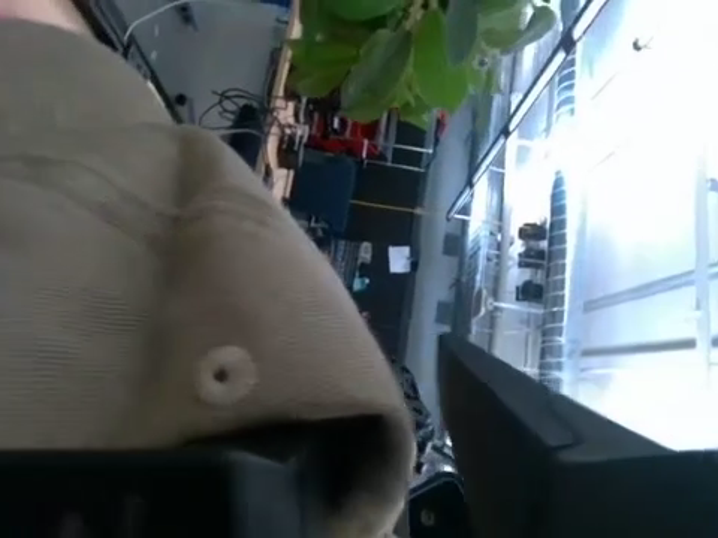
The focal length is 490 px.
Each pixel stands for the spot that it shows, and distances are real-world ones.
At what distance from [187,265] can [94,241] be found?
0.020 meters

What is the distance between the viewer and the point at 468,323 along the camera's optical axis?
497.1 centimetres

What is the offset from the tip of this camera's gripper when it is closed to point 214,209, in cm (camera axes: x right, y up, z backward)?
(-3.8, 3.3, 0.8)

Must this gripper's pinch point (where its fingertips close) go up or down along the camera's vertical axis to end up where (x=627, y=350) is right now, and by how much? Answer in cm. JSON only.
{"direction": "down", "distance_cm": 57.5}

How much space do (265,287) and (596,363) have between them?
4.301 meters

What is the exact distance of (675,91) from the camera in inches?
136.58

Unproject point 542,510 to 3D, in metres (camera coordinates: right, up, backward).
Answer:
(0.024, -0.031, -0.062)

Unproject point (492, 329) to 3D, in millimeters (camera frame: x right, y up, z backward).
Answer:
(1344, -611, -4896)

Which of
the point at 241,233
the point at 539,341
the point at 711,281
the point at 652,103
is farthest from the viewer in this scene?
the point at 539,341

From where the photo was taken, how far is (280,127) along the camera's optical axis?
2.212 metres

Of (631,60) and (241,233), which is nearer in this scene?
(241,233)

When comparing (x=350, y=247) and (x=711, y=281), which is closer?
(x=711, y=281)

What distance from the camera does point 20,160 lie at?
10.3cm

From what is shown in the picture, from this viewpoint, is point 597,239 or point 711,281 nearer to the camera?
point 711,281

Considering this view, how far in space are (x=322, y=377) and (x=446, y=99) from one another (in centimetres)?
20.2

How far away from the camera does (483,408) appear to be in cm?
7.9

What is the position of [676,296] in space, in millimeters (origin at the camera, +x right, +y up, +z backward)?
(2064, -181, -3165)

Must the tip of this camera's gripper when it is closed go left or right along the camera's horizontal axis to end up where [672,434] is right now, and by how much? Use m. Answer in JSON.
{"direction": "right", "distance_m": 1.925}

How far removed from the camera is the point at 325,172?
308.6 cm

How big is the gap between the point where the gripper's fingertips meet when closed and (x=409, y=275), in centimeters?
489.9

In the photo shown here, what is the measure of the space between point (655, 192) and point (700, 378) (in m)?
1.384

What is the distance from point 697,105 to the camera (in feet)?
10.641

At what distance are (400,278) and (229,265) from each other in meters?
4.910

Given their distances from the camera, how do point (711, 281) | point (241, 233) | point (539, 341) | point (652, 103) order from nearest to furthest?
point (241, 233) → point (711, 281) → point (652, 103) → point (539, 341)

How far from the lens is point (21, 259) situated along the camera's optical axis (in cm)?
9.1

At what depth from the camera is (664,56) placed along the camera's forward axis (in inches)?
143.42
